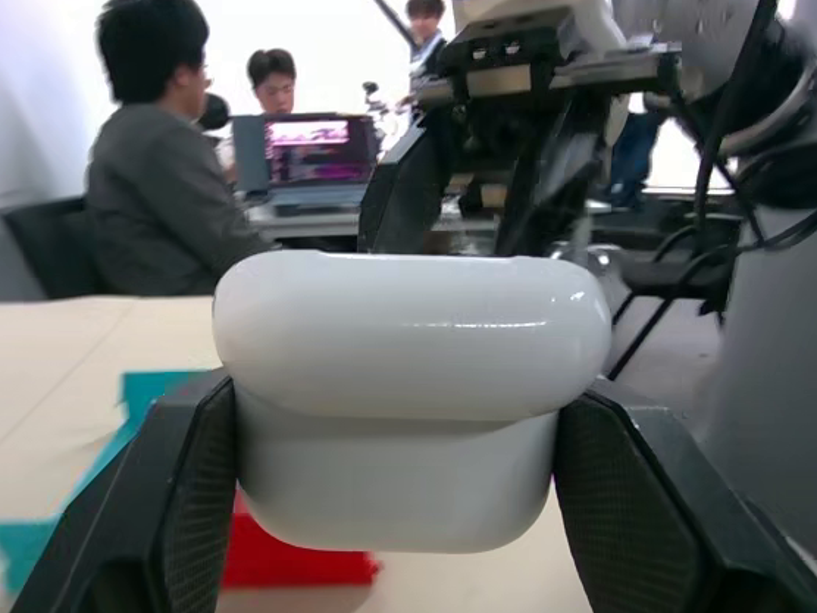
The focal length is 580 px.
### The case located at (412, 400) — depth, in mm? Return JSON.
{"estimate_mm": 78}

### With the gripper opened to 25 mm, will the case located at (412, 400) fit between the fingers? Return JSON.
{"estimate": false}

